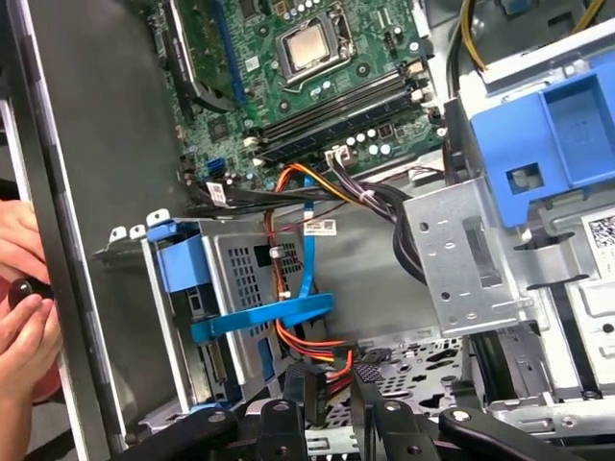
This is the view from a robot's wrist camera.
**Question:** camera to pixel 363,67 distance pls
[cm] Reply in plain English.
**Answer:** Estimated at 31.6 centimeters.

**Question:** How far off is pixel 581,322 from whoever took this picture, in cm? Reply in plain English.
**Answer:** I'd say 14.2 centimeters.

**Question:** distance from camera to pixel 442,392, in cm? Reply in plain English.
**Answer:** It's 20.7 centimeters away.

**Question:** For this image, determine the depth of pixel 472,286. [cm] Reply in plain English.
**Answer:** I'd say 15.6 centimeters.

**Question:** Find the depth of pixel 309,324. [cm] Reply in plain English.
**Answer:** Pixel 309,324 sits about 32.2 centimeters away.

